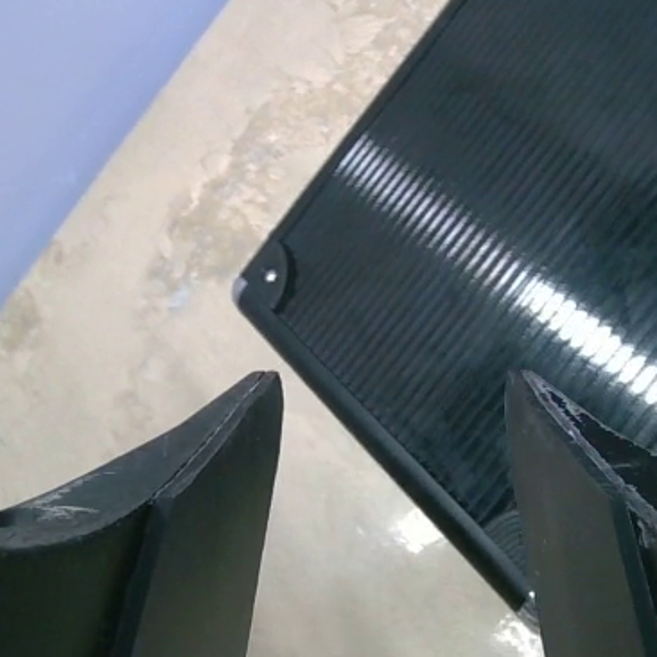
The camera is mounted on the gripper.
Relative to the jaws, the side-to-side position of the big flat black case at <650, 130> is 3.5 inches right.
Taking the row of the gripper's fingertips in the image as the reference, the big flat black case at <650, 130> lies above it.
